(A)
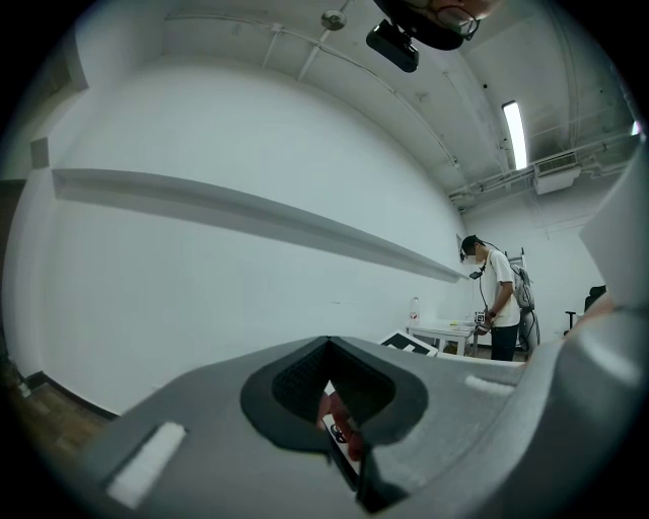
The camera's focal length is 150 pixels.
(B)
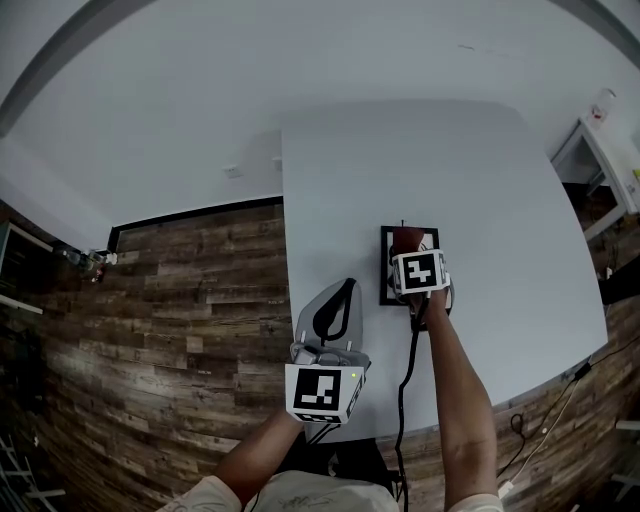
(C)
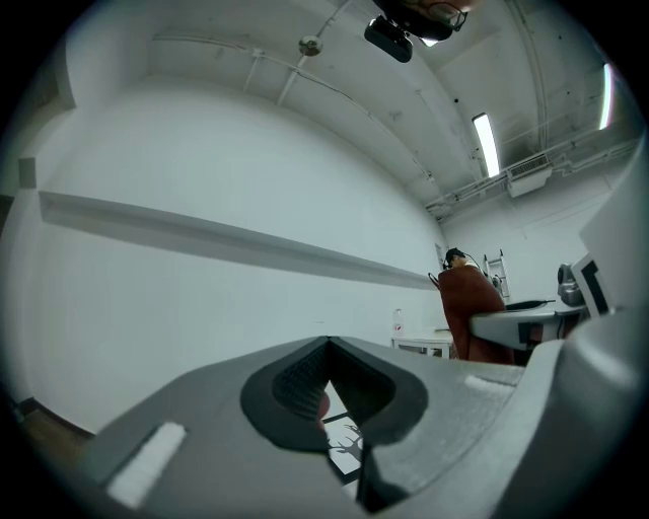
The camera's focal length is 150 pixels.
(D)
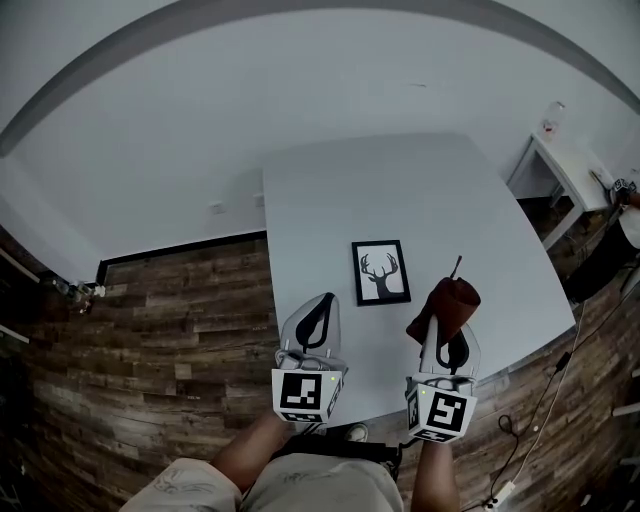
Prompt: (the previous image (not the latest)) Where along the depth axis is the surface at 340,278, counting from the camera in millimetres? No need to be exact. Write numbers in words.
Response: One thousand one hundred ninety-two millimetres.

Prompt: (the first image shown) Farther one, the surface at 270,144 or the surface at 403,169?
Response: The surface at 403,169.

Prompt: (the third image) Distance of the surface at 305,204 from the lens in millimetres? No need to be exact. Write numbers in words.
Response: One thousand thirty-six millimetres.

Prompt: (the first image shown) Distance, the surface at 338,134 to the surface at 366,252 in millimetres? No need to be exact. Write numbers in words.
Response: One thousand forty-one millimetres.

